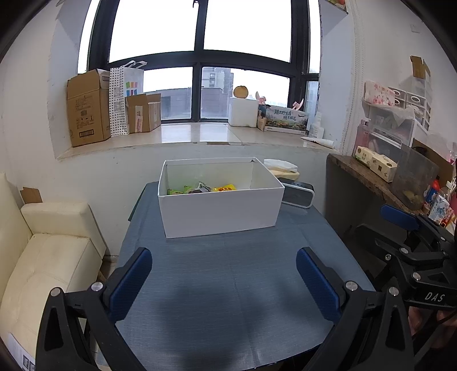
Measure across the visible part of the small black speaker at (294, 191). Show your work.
Actual size ~ 7.8 cm
Edge pixels: (291, 205), (297, 181)
Size in pixels = sqrt((297 - 291)**2 + (205 - 181)**2) = 25 px
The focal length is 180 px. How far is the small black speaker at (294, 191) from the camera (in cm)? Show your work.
Depth = focal length * actual size / size in pixels = 180 * 7.8 / 25 = 56.2 cm
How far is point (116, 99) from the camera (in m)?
0.680
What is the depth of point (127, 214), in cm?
76.1
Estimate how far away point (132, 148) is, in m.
0.609
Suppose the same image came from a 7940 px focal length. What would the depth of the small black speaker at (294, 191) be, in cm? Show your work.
Depth = focal length * actual size / size in pixels = 7940 * 7.8 / 25 = 2477.3 cm
